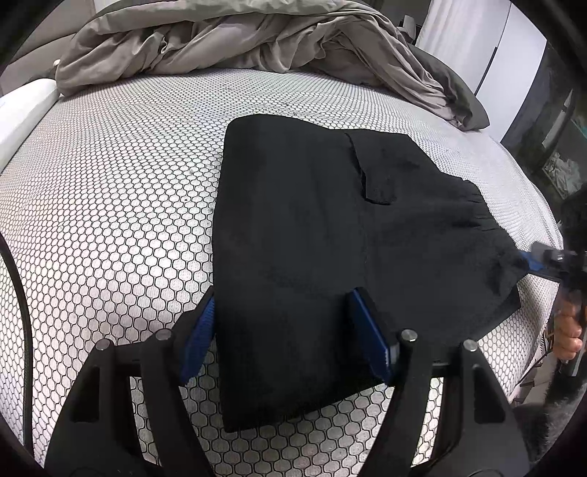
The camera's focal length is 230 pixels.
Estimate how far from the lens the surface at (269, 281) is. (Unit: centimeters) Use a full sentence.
The surface at (269, 281) has a depth from the camera of 11.4 centimeters.
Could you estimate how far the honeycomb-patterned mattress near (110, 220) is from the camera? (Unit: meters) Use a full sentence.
The honeycomb-patterned mattress near (110, 220) has a depth from the camera of 0.133 meters.
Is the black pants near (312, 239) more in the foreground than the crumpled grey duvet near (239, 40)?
yes
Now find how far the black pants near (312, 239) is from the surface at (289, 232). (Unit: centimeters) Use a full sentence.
The black pants near (312, 239) lies at a distance from the surface at (289, 232) of about 1.5 centimeters.
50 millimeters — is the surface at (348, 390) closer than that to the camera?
no
